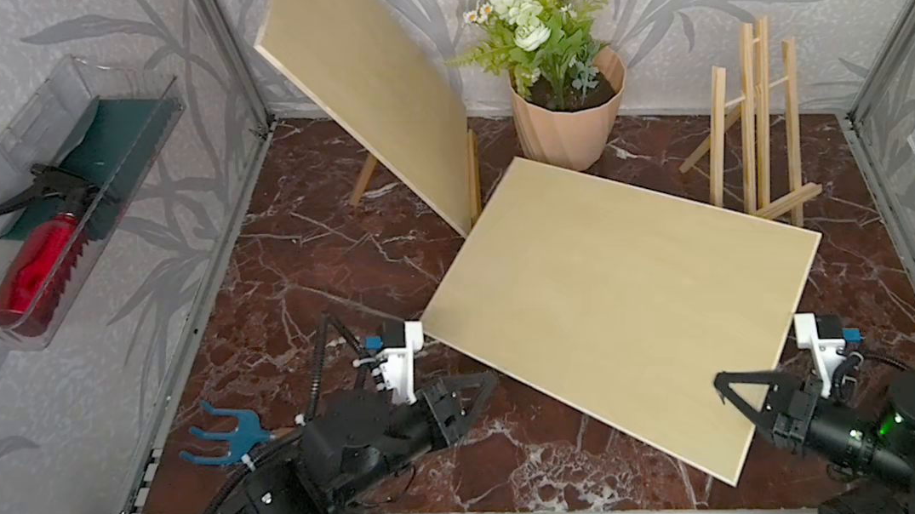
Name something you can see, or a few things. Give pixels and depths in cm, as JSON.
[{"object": "green dustpan", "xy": [106, 160], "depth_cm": 72.6}, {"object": "green artificial plant", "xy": [548, 38], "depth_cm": 93.2}]
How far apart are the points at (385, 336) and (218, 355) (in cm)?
38.8
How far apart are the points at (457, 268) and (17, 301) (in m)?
0.492
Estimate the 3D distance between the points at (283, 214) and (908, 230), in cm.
110.0
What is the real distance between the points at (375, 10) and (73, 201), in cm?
56.7
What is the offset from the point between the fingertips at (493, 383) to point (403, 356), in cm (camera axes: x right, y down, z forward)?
-9.7, -4.6, -4.6
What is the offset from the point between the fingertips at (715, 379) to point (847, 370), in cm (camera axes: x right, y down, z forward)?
12.4, -2.2, -3.8
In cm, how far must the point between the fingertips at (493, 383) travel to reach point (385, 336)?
14.3
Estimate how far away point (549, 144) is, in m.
1.044
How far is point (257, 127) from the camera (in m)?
1.253
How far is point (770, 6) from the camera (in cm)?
109.2
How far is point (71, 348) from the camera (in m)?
0.772
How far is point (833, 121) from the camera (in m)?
1.236
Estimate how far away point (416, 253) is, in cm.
103.1
